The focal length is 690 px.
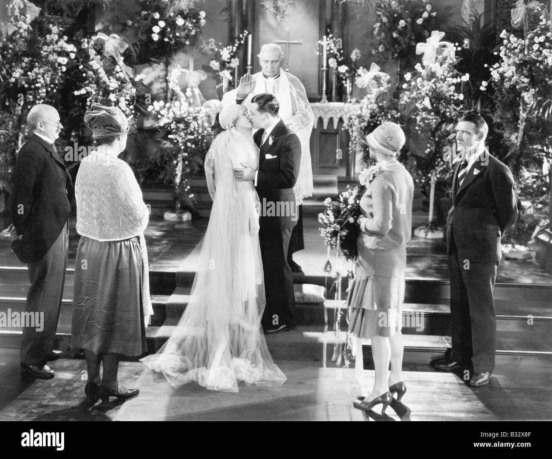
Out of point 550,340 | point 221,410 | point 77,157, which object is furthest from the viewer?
point 77,157

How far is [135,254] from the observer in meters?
4.20

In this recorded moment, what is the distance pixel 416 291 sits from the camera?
17.2 feet

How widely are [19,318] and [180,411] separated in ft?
5.46

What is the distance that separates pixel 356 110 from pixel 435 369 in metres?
3.21

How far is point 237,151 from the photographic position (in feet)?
15.1

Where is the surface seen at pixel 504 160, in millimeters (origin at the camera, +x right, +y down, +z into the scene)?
(2164, -658, 6520)

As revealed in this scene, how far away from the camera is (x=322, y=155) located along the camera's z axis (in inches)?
291

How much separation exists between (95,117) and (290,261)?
198 cm

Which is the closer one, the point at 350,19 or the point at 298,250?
the point at 298,250

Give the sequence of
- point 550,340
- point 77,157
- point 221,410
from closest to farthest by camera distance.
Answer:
point 221,410 → point 550,340 → point 77,157

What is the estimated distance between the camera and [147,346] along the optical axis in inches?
194

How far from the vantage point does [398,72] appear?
24.2 feet

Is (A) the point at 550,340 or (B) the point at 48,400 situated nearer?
(B) the point at 48,400

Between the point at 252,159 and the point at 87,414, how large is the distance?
1.93 metres

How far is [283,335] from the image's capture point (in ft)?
16.1

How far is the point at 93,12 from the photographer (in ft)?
22.2

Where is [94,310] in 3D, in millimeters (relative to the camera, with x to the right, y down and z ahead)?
(-1109, 494, 4199)

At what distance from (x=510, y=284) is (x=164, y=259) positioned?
8.98 feet

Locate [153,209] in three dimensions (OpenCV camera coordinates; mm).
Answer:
(-1315, -217, 7406)

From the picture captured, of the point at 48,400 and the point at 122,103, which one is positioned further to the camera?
the point at 122,103

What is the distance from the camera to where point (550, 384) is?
461 centimetres

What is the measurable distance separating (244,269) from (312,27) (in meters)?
3.74
